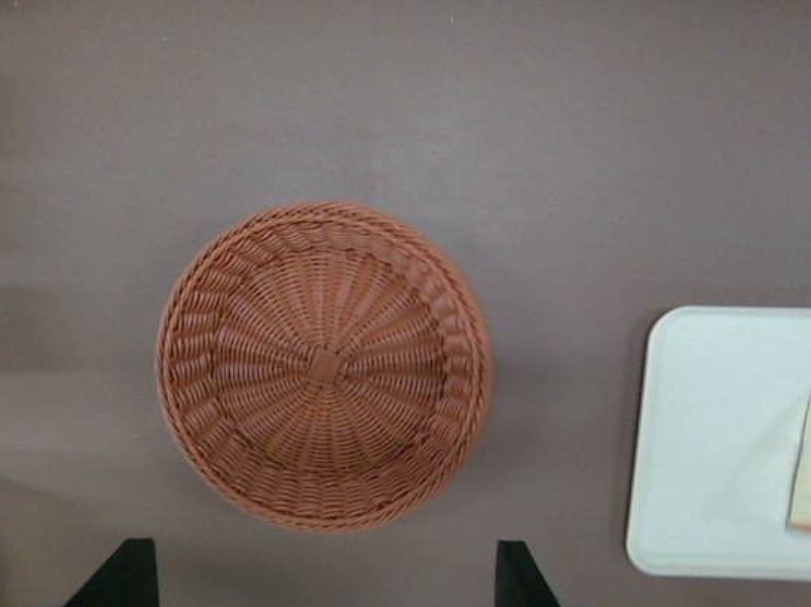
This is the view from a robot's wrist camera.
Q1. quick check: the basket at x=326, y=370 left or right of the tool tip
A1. left

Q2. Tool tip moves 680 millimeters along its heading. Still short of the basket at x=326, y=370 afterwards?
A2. No

